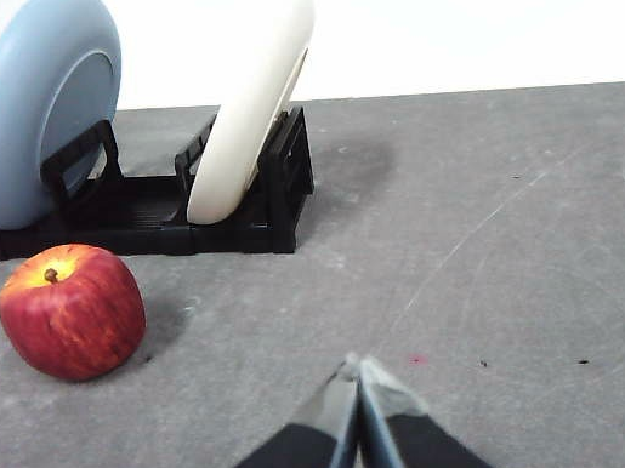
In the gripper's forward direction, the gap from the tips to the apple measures 13.9 cm.
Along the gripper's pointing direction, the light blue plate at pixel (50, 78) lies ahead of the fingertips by 27.4 cm.
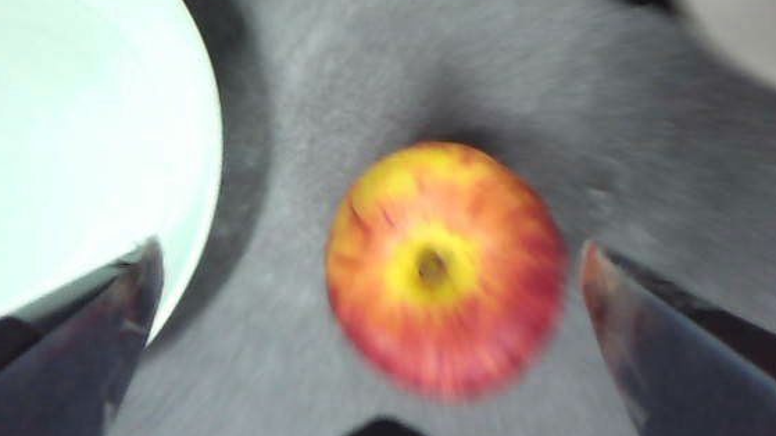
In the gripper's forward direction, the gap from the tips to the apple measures 2.9 cm.
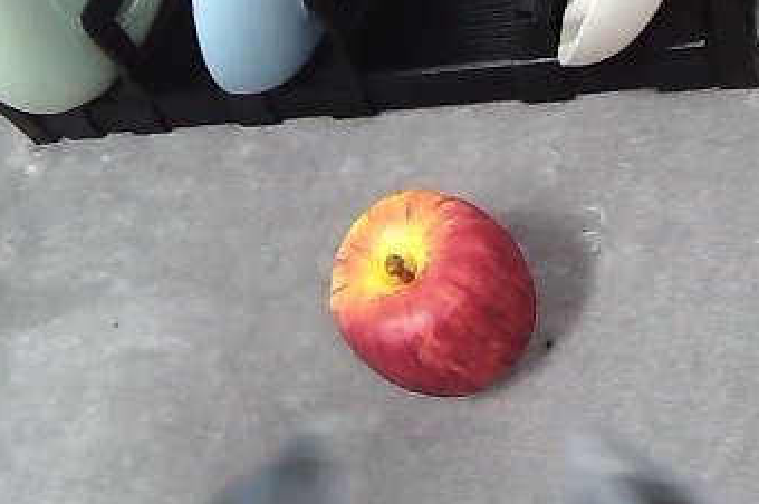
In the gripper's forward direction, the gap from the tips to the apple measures 19.4 cm.
